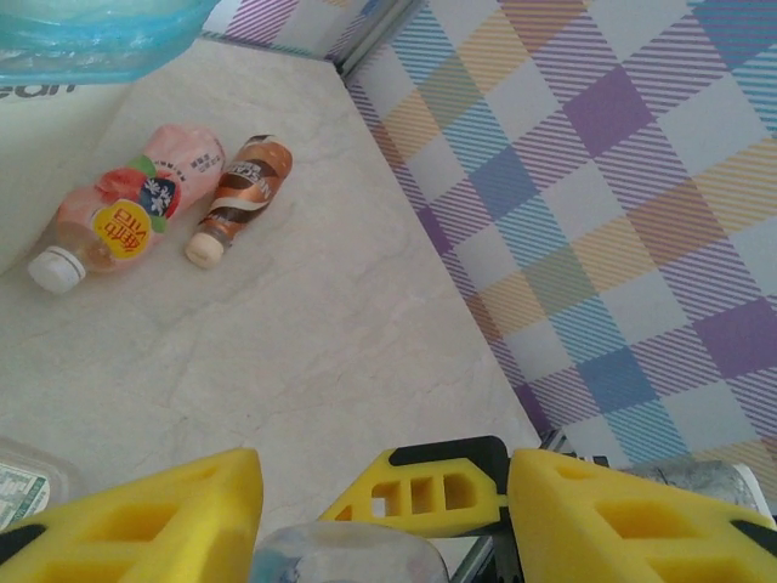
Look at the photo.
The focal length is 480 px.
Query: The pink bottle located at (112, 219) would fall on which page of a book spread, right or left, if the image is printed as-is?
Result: left
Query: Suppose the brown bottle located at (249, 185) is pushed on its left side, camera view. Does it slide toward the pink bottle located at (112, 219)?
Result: no
